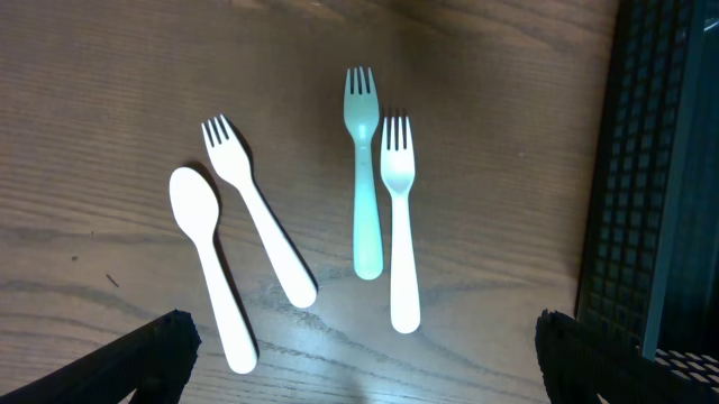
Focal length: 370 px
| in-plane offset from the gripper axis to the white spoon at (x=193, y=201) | Left 126 millimetres and down 46 millimetres. |
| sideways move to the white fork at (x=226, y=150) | Left 101 millimetres. |
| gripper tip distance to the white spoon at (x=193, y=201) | 219 millimetres. |
